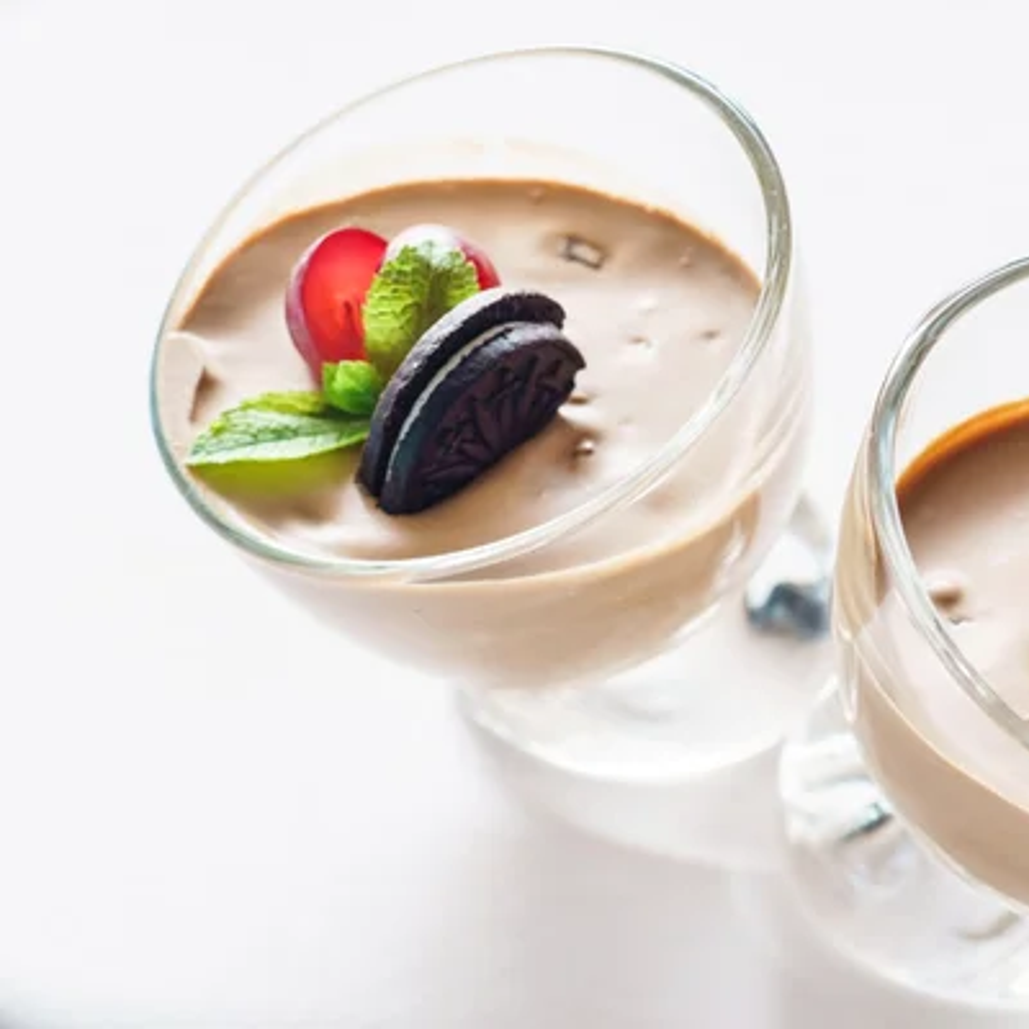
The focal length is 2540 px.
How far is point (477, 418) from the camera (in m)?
0.37
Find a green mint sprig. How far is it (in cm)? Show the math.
Position in the image: (346, 379)
Endpoints: (191, 466), (466, 258)
Span in the image = √((466 − 191)² + (466 − 258)²) = 345 px
Physical span ≈ 5.2 cm
Distance = focal length × physical span / span in the image = 2540 × 5.2 / 345 = 38.3 cm
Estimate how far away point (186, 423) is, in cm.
38.4
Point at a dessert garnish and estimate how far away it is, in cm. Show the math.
Position in the image: (402, 369)
Endpoints: (191, 446), (562, 322)
Span in the image = √((562 − 191)² + (446 − 322)²) = 391 px
Physical span ≈ 5.8 cm
Distance = focal length × physical span / span in the image = 2540 × 5.8 / 391 = 37.7 cm
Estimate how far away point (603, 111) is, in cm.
42.3
